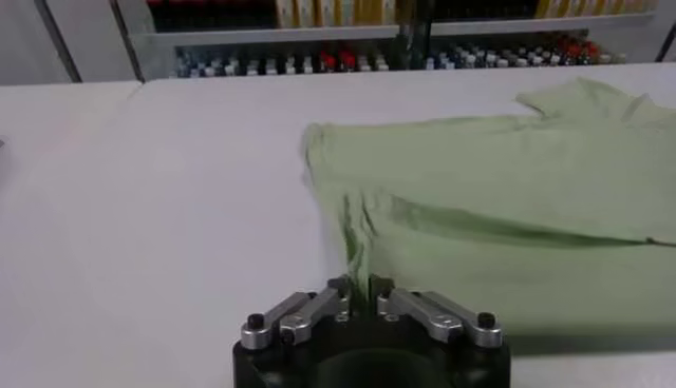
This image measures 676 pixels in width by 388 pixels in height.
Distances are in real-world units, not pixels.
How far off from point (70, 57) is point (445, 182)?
7.221ft

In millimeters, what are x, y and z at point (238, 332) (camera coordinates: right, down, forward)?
(-79, 106, 266)

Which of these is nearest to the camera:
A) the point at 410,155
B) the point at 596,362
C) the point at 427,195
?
the point at 596,362

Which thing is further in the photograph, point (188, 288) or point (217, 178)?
point (217, 178)

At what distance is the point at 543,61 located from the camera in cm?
141.7

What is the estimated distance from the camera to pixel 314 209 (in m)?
0.37

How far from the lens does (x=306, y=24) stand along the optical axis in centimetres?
122.9

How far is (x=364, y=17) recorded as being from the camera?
1.25 meters

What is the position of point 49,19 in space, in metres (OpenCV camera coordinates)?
(-1.421, -0.860, 1.677)

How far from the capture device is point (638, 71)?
2.165 feet

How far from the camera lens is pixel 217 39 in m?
1.20

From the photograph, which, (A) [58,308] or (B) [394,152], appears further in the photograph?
(B) [394,152]

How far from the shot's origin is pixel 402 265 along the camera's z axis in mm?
297

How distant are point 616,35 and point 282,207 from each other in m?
1.83

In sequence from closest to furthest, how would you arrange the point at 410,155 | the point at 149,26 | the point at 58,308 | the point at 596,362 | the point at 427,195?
the point at 596,362
the point at 58,308
the point at 427,195
the point at 410,155
the point at 149,26

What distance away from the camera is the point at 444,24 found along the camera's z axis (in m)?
1.24

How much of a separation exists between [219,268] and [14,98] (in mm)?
567

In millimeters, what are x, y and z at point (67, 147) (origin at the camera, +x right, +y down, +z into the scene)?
(-371, -66, 466)

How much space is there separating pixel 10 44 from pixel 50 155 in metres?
1.96

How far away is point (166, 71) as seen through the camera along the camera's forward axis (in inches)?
52.79

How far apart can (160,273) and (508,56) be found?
1565 millimetres

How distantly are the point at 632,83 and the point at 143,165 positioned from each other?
0.81 m

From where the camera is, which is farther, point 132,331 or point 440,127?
point 440,127
